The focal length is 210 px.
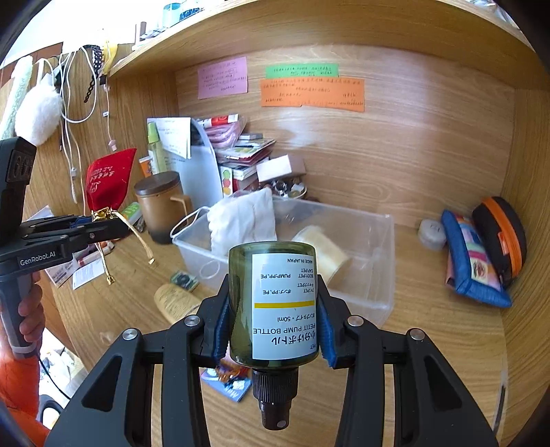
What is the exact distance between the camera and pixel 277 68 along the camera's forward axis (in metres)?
0.333

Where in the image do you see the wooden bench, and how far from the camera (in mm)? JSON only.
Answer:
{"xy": [430, 319], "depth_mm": 202}

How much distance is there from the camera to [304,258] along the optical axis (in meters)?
0.086

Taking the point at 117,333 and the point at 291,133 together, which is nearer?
the point at 117,333

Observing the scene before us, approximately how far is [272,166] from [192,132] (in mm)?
162

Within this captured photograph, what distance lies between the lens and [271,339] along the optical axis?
0.236 ft

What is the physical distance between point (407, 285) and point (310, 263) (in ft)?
0.844

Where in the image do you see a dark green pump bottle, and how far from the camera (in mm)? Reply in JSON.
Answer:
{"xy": [271, 302], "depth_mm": 77}

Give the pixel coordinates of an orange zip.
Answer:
(502, 233)

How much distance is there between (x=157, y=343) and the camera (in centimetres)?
6.6

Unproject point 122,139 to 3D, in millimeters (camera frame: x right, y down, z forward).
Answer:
(-342, -204, 368)

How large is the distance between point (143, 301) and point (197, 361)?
25.3cm

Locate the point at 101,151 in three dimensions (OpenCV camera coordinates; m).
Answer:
(-0.369, -0.168, 0.329)

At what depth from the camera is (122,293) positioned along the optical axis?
261 millimetres

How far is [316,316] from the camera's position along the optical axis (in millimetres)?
87

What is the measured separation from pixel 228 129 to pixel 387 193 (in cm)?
33.0

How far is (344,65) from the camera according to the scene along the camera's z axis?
27.6 cm

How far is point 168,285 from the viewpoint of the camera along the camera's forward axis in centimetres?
25.0

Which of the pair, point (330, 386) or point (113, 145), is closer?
point (330, 386)

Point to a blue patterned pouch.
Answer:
(471, 264)

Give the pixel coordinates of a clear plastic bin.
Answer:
[375, 275]

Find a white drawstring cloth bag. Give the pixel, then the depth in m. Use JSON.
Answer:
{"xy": [240, 220], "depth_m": 0.292}

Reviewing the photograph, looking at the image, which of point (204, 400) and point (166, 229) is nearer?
point (204, 400)
